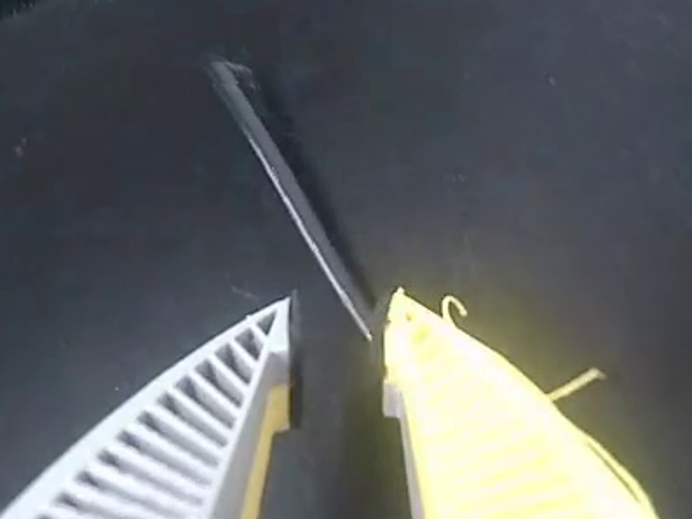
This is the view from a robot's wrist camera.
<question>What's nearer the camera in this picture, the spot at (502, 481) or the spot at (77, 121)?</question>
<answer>the spot at (502, 481)</answer>
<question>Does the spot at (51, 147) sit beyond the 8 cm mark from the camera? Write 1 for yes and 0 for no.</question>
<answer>1</answer>
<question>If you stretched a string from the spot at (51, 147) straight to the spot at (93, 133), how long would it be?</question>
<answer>1.0 cm</answer>
